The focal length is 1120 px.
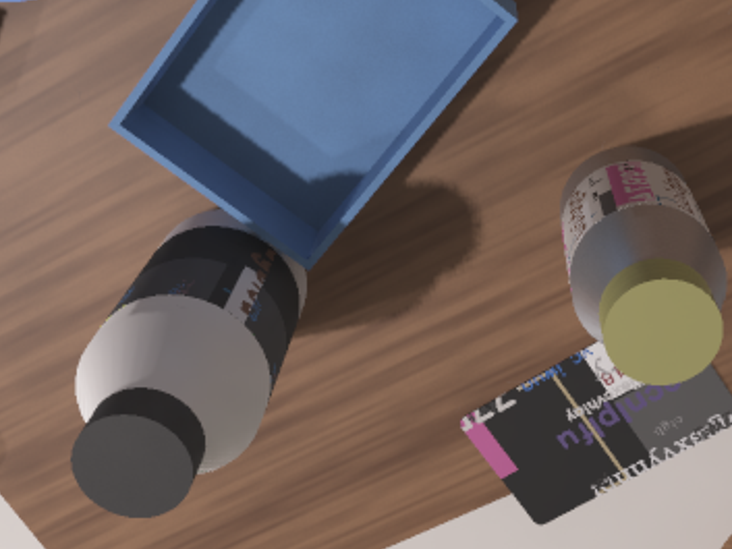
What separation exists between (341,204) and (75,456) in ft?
0.403

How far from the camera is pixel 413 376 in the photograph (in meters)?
0.389

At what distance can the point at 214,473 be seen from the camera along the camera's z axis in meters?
0.414

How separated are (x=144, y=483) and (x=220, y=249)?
8.4 cm

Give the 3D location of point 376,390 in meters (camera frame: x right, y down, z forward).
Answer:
(0.004, 0.041, 0.393)

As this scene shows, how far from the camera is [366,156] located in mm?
355

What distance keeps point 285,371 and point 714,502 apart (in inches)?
6.41

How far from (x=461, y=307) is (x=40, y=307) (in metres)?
0.144

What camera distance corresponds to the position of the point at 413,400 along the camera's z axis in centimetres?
39.3

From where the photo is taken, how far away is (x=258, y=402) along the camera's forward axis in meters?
0.308

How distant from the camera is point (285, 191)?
36.3 cm

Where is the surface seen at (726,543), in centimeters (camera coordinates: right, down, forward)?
(13.3, 10.0, 40.6)

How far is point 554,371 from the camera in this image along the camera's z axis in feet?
1.254

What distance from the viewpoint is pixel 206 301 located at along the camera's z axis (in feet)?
1.020
